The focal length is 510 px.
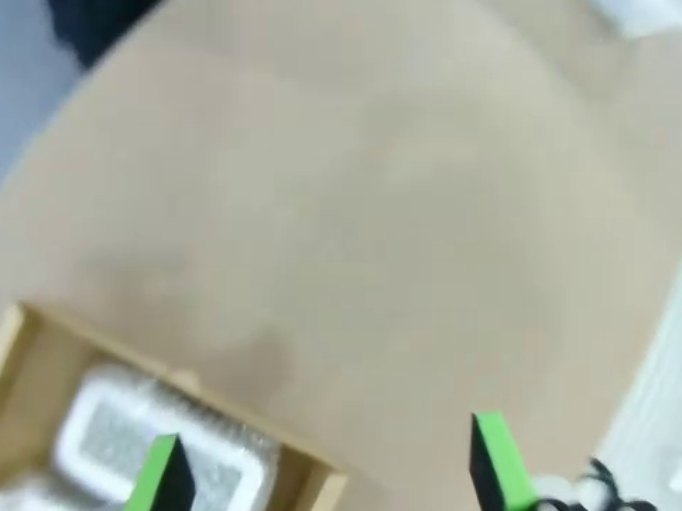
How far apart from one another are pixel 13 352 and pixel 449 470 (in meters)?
0.36

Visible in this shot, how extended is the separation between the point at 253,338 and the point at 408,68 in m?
0.28

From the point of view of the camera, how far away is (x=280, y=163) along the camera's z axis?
412 millimetres

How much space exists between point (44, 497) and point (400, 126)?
407 millimetres

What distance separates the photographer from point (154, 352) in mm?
371

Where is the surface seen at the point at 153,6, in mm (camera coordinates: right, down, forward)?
(-235, -323, 574)

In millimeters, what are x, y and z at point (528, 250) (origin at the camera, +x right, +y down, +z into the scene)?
(179, -6, 468)

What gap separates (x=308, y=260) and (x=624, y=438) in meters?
0.57

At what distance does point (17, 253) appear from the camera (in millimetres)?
350

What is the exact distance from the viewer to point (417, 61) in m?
0.46

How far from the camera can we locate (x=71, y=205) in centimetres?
36.5

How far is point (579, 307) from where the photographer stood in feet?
1.57

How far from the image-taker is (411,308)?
0.43 meters

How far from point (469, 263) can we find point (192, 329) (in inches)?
9.60

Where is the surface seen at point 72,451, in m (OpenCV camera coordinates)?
(-0.181, 0.129, 0.295)

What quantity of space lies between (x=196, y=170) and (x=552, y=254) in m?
0.34

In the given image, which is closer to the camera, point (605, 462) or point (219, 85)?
point (219, 85)

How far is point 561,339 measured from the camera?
0.47 m

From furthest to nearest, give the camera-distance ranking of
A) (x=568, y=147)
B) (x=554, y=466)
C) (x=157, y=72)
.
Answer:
(x=568, y=147), (x=554, y=466), (x=157, y=72)

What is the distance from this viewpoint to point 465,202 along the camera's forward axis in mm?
454

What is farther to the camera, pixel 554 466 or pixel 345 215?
pixel 554 466

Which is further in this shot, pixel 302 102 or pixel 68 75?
pixel 68 75

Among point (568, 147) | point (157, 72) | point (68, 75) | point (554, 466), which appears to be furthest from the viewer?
point (68, 75)
